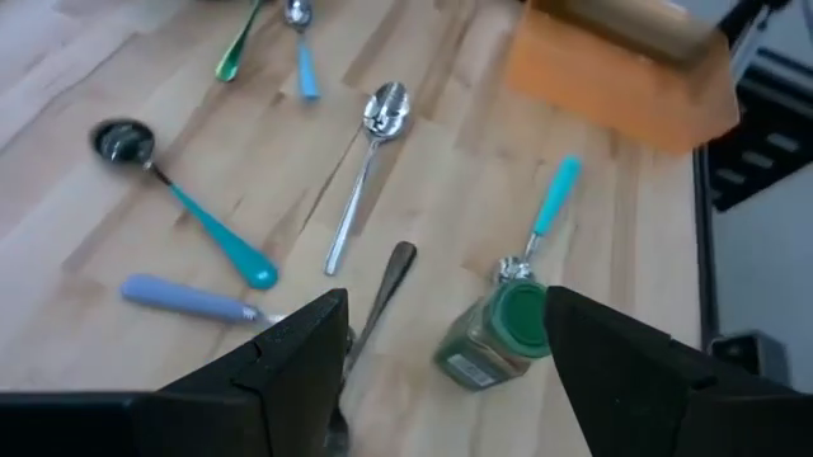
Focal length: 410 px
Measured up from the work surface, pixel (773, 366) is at 54 mm.
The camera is 302 mm above the work surface.
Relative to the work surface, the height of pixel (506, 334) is 104 mm.
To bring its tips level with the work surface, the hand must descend 201 mm.
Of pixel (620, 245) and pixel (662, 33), pixel (662, 33) is higher.
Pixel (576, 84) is 35 mm above the work surface.
